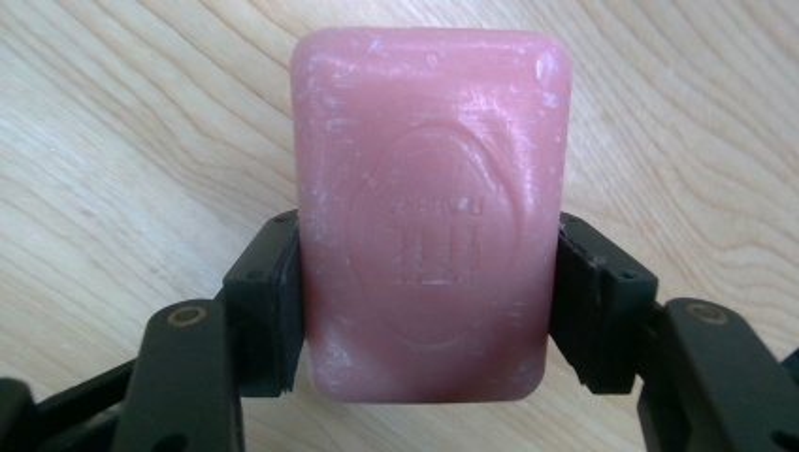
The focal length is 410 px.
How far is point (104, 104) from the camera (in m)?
0.122
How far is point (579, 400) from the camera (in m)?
0.151
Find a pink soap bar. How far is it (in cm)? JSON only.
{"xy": [430, 213], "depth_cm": 7.2}
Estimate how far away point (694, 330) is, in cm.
6.3
